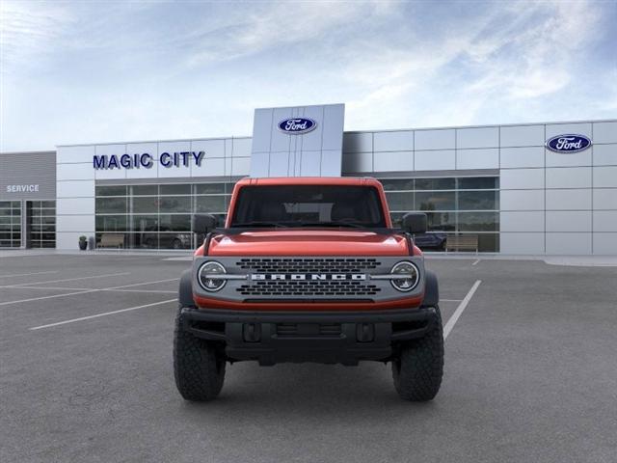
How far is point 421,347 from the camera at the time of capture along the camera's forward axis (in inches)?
178

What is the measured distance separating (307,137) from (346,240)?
2696 centimetres

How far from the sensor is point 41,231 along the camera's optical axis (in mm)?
39875

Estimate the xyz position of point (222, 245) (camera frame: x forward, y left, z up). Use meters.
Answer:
(4.51, 0.68, -0.11)

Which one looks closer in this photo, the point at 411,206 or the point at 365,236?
the point at 365,236

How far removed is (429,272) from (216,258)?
5.80ft

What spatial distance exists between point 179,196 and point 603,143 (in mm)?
23360

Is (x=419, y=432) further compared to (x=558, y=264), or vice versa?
(x=558, y=264)

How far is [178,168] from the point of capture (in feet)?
113

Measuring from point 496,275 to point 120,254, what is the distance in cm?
2252

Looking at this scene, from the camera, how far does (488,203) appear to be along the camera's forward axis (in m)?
30.2

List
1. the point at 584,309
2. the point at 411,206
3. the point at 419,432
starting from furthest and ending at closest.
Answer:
the point at 411,206 → the point at 584,309 → the point at 419,432

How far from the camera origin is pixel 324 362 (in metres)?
4.27

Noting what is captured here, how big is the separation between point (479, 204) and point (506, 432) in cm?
2746

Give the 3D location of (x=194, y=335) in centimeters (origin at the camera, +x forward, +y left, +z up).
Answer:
(439, 88, -80)

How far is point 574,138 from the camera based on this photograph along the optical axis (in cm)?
2866

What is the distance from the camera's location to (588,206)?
28.6m

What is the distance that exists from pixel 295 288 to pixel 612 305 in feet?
29.3

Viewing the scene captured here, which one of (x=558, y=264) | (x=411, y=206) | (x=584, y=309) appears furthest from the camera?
(x=411, y=206)

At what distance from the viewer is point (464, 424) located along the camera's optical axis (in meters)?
4.27

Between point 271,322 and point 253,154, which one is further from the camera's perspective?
point 253,154

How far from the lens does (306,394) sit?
5.07m

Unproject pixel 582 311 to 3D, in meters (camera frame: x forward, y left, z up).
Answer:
(10.16, -4.86, -1.41)
